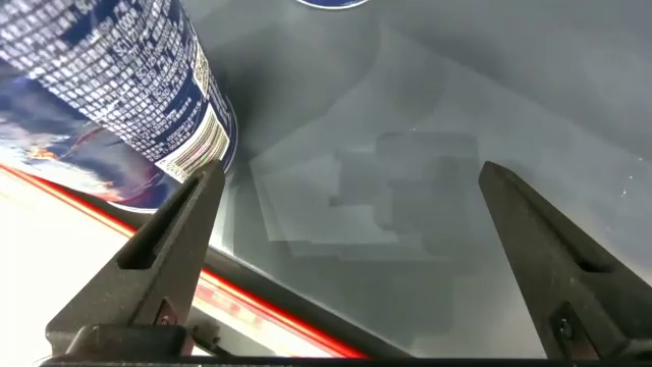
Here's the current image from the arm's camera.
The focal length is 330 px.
- How much distance separates the camera from the spot at pixel (417, 194), in inches?
- Close to 5.9 in.
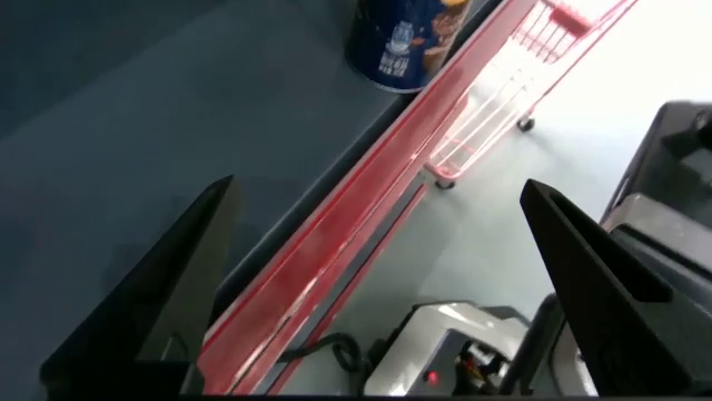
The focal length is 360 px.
- How much distance separates the camera from the spot at pixel (209, 139), in inches?
- Close to 7.9 in.
